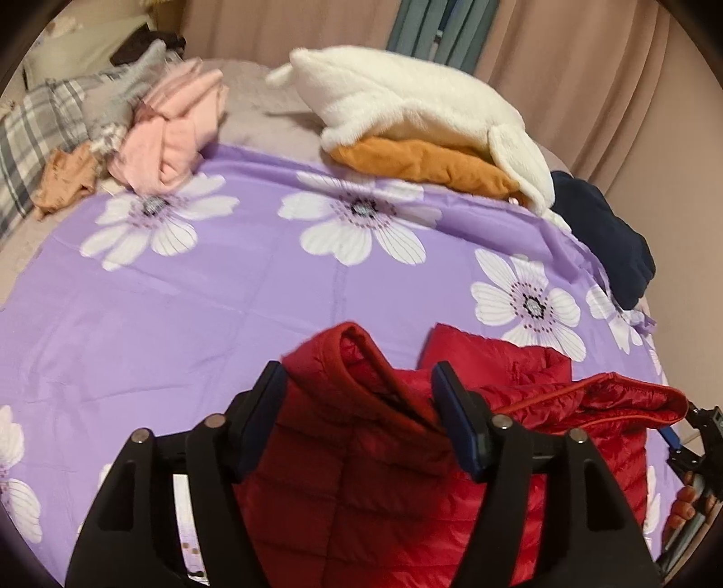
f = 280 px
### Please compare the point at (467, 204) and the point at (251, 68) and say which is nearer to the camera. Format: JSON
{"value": "point at (467, 204)"}

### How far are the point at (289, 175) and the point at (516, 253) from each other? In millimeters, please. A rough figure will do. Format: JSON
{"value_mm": 401}

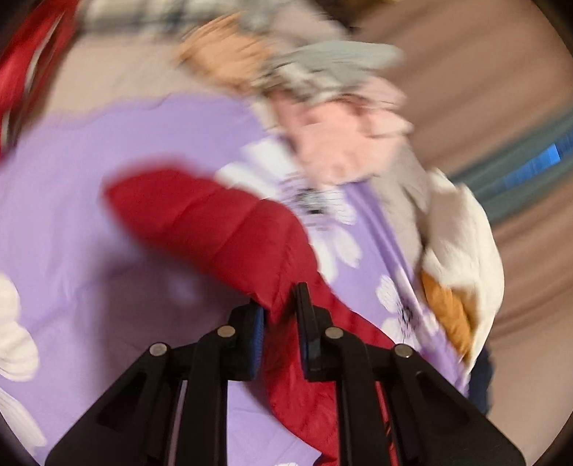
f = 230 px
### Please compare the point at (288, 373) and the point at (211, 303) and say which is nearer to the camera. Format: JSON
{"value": "point at (288, 373)"}

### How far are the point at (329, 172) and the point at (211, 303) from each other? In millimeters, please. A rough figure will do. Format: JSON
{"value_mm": 256}

